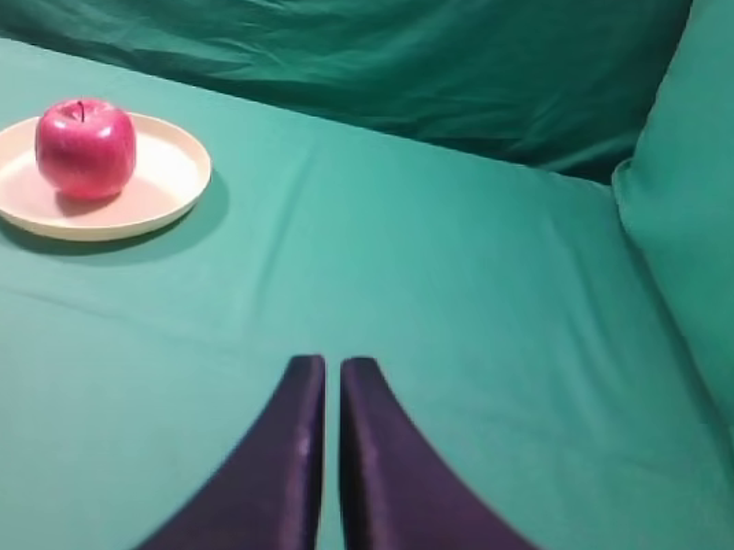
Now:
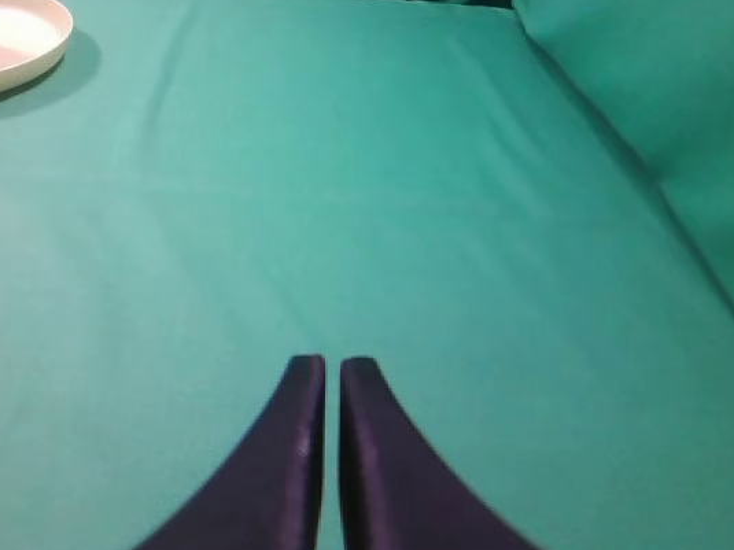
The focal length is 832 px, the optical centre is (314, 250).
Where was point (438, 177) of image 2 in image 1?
[517, 378]
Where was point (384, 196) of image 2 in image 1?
[466, 393]
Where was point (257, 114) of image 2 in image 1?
[361, 283]
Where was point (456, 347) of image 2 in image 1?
out of view
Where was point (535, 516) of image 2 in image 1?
out of view
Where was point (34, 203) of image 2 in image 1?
[164, 359]
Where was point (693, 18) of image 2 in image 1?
out of view
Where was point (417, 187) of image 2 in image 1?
[497, 386]
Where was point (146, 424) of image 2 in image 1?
out of view
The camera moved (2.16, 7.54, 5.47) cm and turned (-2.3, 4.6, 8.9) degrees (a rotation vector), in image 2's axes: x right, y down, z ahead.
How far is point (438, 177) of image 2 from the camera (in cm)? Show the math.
Match in image 1: (517, 378)
Lens distortion: small
Without the rotation = (517, 378) rotated by (2.3, -4.6, -8.9) degrees = (461, 315)
Disparity in y = 315 − 177 = 138 px
Pixels from centre = 315 − 250 = 65 px
Depth = (focal length × move down − pixels from centre × move ahead) ÷ disparity = (832 × 7.54 − 65 × 5.47) ÷ 138 = (6273.28 − 355.55) ÷ 138 = 5917.73 ÷ 138 = 42.9 cm
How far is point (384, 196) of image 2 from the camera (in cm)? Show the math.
Match in image 1: (466, 393)
Lens distortion: small
Without the rotation = (466, 393) rotated by (2.3, -4.6, -8.9) degrees = (415, 338)
Disparity in y = 338 − 196 = 142 px
Pixels from centre = 338 − 250 = 88 px
Depth = (focal length × move down − pixels from centre × move ahead) ÷ disparity = (832 × 7.54 − 88 × 5.47) ÷ 142 = (6273.28 − 481.36) ÷ 142 = 5791.92 ÷ 142 = 40.8 cm
